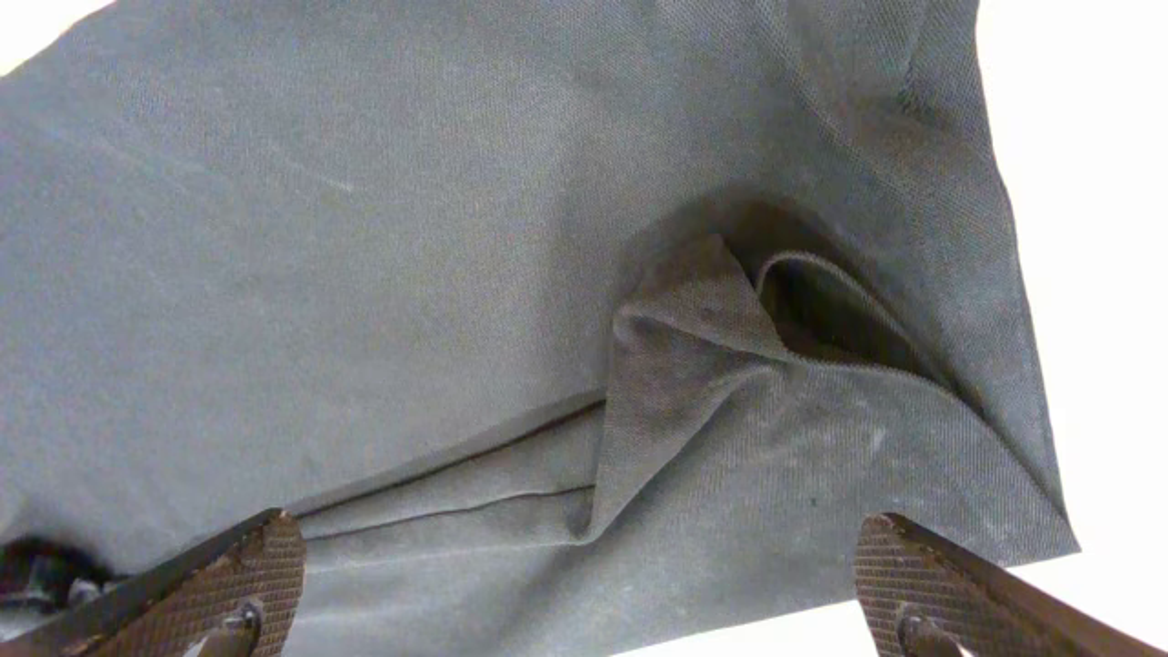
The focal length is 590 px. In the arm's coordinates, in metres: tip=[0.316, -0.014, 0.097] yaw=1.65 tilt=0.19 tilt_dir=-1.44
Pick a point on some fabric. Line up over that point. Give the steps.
Fabric: at (351, 199)
Going straight down, the gripper lands at: (643, 296)
Error right in the image: about -0.100 m
Error up in the image: about 0.026 m
Image right, in the arm's axes = (cos(yaw), sin(yaw)) = (cos(1.65), sin(1.65)) = (-0.079, 0.997)
Image up, in the arm's axes = (-sin(yaw), cos(yaw)) = (-0.997, -0.079)
Move = error right * image right + error up * image up = -0.100 * (-0.079, 0.997) + 0.026 * (-0.997, -0.079) = (-0.018, -0.102) m
New position = tip + move = (0.316, -0.014) + (-0.018, -0.102) = (0.298, -0.116) m
Length of the move = sqrt((-0.018)^2 + (-0.102)^2) = 0.104 m
Lined up before moving (within 0.02 m)? 0.104 >= 0.02, so no
